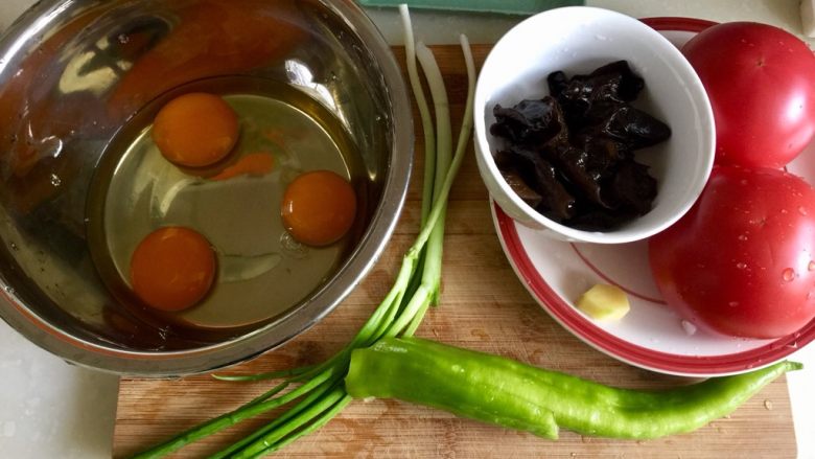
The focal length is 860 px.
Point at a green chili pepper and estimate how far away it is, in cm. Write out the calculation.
Pixel: (542, 391)
Endpoints: (348, 372), (796, 369)
Size in the image = sqrt((796 - 348)^2 + (372 - 369)^2) = 448 px
Actual size: about 20.6 cm
Depth = focal length * actual size / size in the image = 860 * 20.6 / 448 = 39.5 cm
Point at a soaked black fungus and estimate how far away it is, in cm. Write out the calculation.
Pixel: (580, 148)
Endpoints: (496, 163), (670, 134)
Size in the image = sqrt((670 - 496)^2 + (163 - 134)^2) = 176 px
Actual size: about 7.9 cm
Depth = focal length * actual size / size in the image = 860 * 7.9 / 176 = 38.6 cm
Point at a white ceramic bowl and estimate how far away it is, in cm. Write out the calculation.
Pixel: (587, 54)
Endpoints: (497, 44), (706, 176)
Size in the image = sqrt((706 - 497)^2 + (176 - 44)^2) = 247 px
Actual size: about 11.2 cm
Depth = focal length * actual size / size in the image = 860 * 11.2 / 247 = 39.0 cm
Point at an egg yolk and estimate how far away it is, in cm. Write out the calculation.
Pixel: (172, 269)
Endpoints: (136, 294), (208, 243)
Size in the image = sqrt((208 - 136)^2 + (294 - 243)^2) = 88 px
Actual size: about 4.6 cm
Depth = focal length * actual size / size in the image = 860 * 4.6 / 88 = 45.0 cm
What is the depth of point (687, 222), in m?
0.38
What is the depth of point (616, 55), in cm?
40.1
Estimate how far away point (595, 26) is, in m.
0.39
